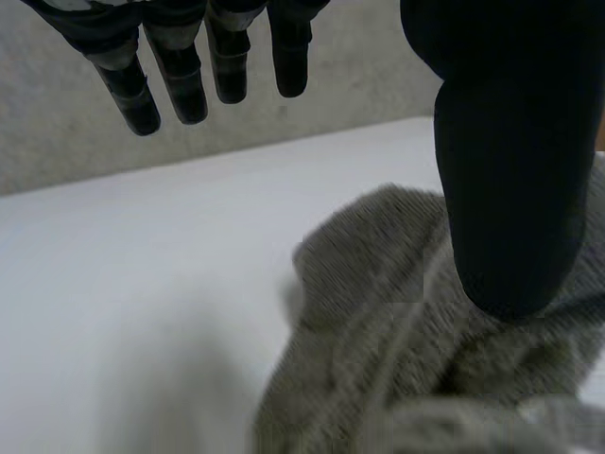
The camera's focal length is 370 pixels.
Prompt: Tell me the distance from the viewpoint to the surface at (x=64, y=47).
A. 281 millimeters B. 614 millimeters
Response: B

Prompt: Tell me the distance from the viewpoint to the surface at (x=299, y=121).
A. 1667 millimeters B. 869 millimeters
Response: B

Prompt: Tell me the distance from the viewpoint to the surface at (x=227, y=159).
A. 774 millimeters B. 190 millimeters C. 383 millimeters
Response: A

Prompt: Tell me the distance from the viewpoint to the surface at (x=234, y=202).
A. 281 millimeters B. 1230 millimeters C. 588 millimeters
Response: C

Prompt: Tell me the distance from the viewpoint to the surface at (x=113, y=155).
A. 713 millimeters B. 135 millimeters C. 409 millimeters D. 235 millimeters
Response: A

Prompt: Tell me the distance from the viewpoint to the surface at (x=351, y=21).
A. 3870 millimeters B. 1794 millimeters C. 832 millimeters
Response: C

